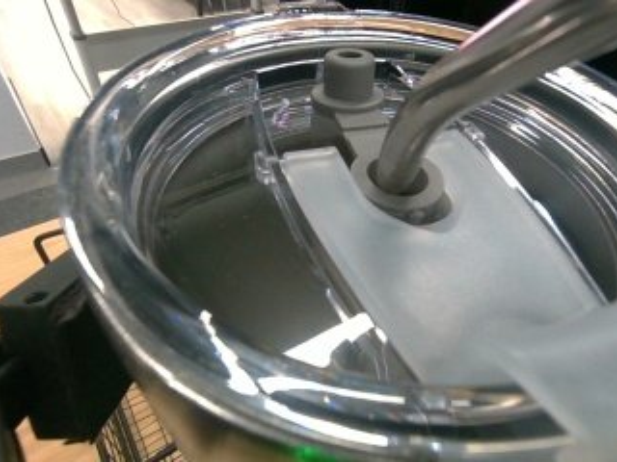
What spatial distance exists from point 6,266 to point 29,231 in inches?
1.93

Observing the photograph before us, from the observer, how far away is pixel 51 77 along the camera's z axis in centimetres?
225.4

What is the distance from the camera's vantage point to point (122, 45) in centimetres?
171.1

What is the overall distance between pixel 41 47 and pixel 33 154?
3.298 feet

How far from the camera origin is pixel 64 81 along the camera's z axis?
220.6cm

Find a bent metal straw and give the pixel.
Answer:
(475,79)

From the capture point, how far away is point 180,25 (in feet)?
5.921

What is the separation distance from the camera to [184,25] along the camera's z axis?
181.3 centimetres

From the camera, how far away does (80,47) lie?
1.622m

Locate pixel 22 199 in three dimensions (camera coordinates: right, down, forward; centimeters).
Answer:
(-97.2, -10.8, 150.6)

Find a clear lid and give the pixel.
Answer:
[226,116]

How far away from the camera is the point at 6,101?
59.27 inches

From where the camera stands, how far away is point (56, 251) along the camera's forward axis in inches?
16.72

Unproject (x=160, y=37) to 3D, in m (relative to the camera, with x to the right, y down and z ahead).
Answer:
(-0.606, -0.803, 1.783)
